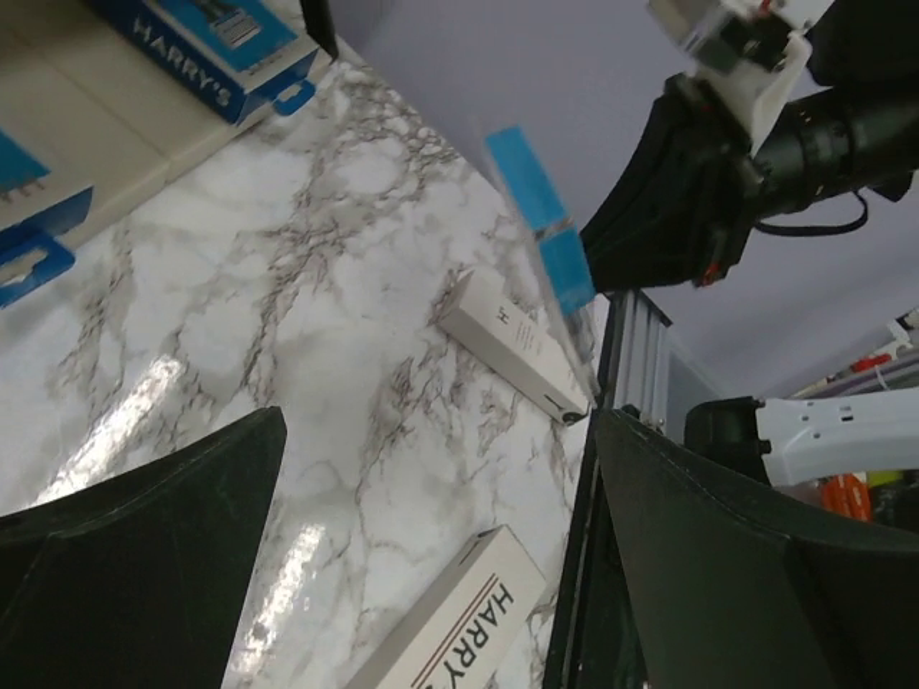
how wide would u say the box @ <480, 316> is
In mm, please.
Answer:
My estimate is 61 mm.
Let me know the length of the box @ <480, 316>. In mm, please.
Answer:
Roughly 172 mm.
